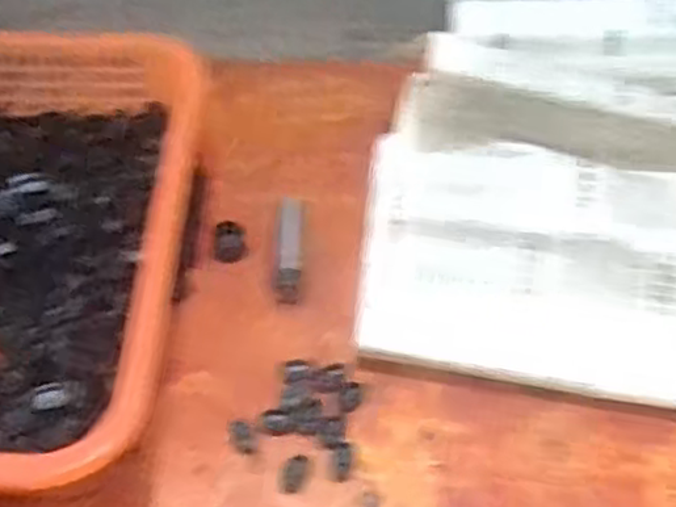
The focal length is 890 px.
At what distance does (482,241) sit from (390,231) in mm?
59

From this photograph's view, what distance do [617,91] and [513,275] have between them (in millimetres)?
132

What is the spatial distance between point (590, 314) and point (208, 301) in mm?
243

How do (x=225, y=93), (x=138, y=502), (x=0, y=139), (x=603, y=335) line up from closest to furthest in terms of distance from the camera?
(x=138, y=502), (x=603, y=335), (x=0, y=139), (x=225, y=93)

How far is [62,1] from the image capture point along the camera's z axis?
702mm

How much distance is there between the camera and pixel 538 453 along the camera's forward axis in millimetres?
513

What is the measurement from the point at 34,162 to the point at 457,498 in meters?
0.363

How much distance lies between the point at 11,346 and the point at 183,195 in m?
0.148

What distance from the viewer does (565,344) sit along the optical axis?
1.797 ft

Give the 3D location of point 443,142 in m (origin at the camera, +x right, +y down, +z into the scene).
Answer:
(0.068, -0.072, 0.580)

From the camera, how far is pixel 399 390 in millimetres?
539

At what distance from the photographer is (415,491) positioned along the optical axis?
502mm

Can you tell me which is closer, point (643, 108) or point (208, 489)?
point (208, 489)

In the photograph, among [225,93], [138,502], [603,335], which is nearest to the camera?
[138,502]

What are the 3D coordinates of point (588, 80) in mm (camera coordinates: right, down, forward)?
(157, -108, 565)

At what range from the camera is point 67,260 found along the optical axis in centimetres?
57.9

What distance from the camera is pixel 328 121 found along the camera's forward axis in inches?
26.73

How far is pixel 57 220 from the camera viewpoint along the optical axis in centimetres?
59.5

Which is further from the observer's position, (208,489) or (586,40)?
(586,40)

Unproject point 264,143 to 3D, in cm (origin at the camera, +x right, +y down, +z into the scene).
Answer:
(-5.5, -8.2, 66.5)

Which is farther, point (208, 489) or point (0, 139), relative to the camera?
point (0, 139)

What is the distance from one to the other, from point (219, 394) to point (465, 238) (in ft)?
0.602

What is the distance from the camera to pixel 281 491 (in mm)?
497
